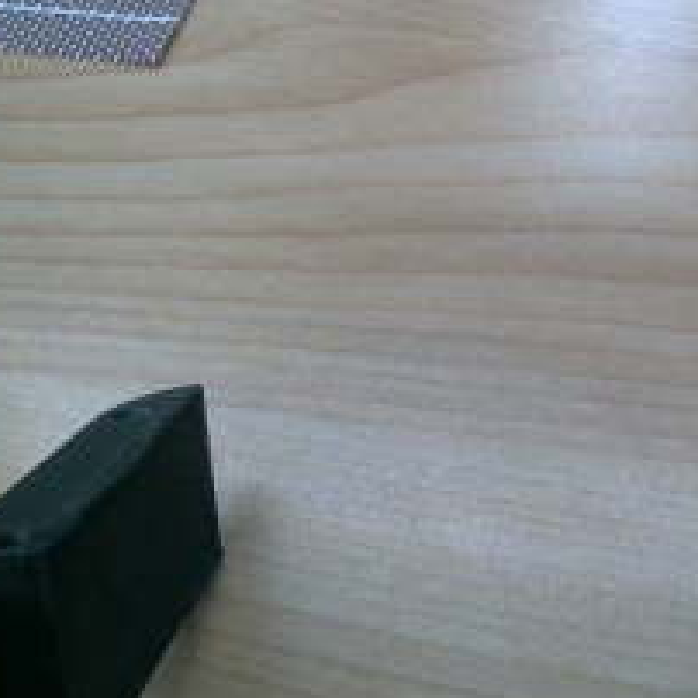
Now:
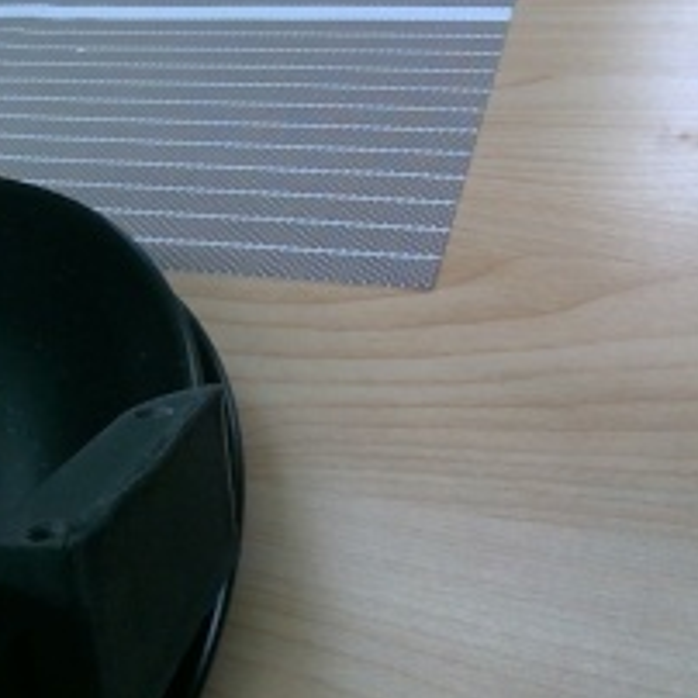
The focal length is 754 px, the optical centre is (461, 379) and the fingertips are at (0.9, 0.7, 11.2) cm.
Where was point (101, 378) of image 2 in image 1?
out of view
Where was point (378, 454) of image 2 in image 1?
[30, 303]
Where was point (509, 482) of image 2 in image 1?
[228, 347]
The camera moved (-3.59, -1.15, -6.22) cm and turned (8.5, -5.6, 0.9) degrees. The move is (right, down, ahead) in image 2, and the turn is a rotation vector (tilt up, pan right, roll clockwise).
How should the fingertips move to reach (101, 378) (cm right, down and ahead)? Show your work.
In image 1: out of view, so can't triangulate
Depth ≈ 19.0 cm
Right of the camera = (x − centre x) × depth ÷ focal length = (101 − 461) × 19.0 ÷ 754 = -9.1 cm
Down from the camera = (y − centre y) × depth ÷ focal length = (378 − 379) × 19.0 ÷ 754 = 0.0 cm
From the fingertips = (right, down, depth) − fingertips = (-9.1, 0.0, 19.0) − (0.9, 0.7, 11.2) = (-10.0, -0.7, 7.8) cm
Between the fingers? no
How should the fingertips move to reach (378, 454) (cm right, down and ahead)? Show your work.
In image 1: (30, 303)
Lens distortion: small
Without the rotation = (30, 303) rotated by (-8.5, 5.6, -0.9) degrees = (124, 422)
Parallax in x = 124 − 378 = -254 px
Pixels from centre = 124 − 461 = -337 px
Depth = (focal length × move right − pixels from centre × move ahead) ÷ parallax = (754 × (-3.59) − (-337) × (-6.22)) ÷ (-254) = (-2706.86 − 2096.14) ÷ (-254) = -4803 ÷ (-254) = 18.9 cm
Right of the camera = (x − centre x) × depth ÷ focal length = (378 − 461) × 18.9 ÷ 754 = -2.1 cm
Down from the camera = (y − centre y) × depth ÷ focal length = (454 − 379) × 18.9 ÷ 754 = 1.9 cm
From the fingertips = (right, down, depth) − fingertips = (-2.1, 1.9, 18.9) − (0.9, 0.7, 11.2) = (-3.0, 1.2, 7.7) cm
Between the fingers? no
